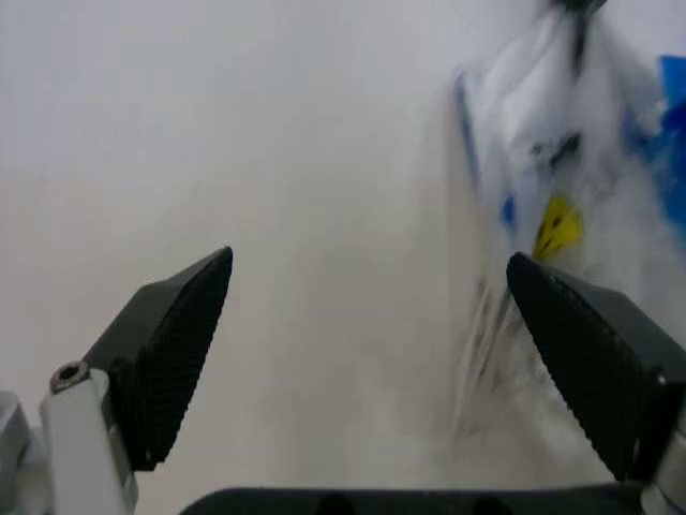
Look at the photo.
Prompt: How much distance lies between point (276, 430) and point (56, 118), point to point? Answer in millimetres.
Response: 385 mm.

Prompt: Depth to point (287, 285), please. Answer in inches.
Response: 17.5 in.

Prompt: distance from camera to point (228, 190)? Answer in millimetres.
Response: 418 mm.

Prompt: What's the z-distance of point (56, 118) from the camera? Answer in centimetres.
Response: 38.8 cm.

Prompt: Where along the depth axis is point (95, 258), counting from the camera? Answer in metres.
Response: 0.418 m.

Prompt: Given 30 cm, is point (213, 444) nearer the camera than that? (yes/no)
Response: No.

